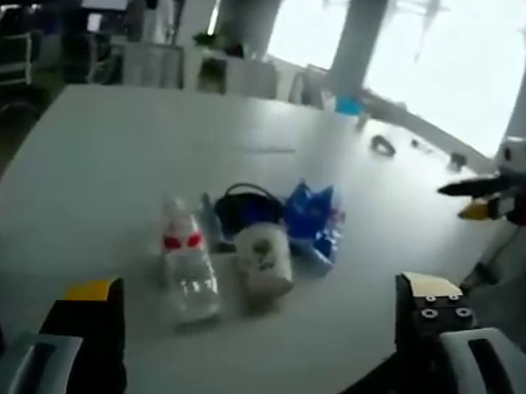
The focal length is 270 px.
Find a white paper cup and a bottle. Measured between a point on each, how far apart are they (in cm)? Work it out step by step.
White paper cup: at (261, 244), depth ≈ 31.4 cm
Bottle: at (192, 282), depth ≈ 26.9 cm
Gap across the image ≈ 8.3 cm
Depth gap = 31.4 - 26.9 = 4.5 cm
Total distance = √(gap across the image² + depth gap²) = √(8.3² + 4.5²) = 9.4 cm
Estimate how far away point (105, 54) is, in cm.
249.5
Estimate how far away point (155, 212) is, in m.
0.404
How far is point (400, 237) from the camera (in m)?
0.504
